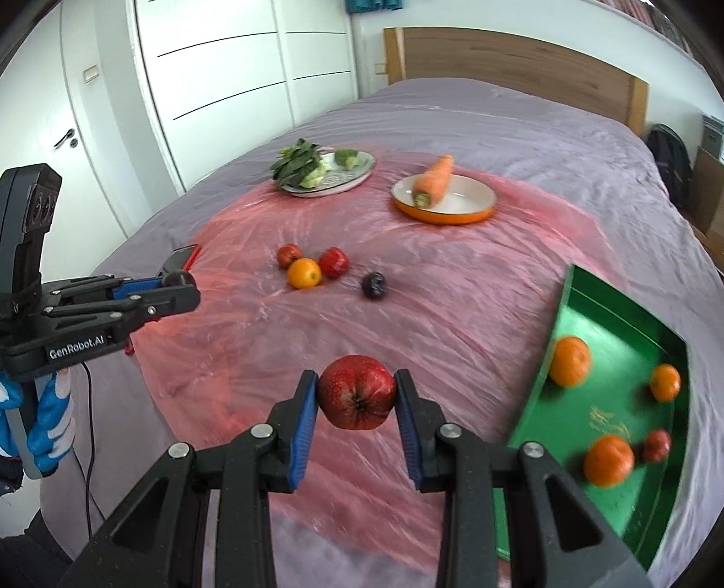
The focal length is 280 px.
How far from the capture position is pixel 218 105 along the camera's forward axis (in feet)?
2.848

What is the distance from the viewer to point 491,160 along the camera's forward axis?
539mm

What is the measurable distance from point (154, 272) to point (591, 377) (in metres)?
0.627

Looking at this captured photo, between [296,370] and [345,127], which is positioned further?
[345,127]

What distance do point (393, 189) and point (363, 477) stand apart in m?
0.409

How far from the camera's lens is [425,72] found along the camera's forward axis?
4.060ft

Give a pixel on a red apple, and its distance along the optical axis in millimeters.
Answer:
(355, 392), 102 millimeters

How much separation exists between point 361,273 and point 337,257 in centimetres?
3.3

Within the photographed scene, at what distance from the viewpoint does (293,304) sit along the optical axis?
0.291m

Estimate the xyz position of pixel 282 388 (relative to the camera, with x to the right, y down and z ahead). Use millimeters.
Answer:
(-69, 81, 226)

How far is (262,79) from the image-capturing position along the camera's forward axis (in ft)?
3.193

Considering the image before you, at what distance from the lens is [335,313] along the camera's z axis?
0.281 meters

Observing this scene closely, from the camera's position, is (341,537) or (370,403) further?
(341,537)

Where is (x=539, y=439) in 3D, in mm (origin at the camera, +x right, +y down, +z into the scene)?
(144, 115, 170)

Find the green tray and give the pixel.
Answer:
(606, 327)

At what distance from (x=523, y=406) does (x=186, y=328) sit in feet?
1.172

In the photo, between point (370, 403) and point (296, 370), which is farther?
point (296, 370)

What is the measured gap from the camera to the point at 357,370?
107 millimetres

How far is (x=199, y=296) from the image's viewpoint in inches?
6.53
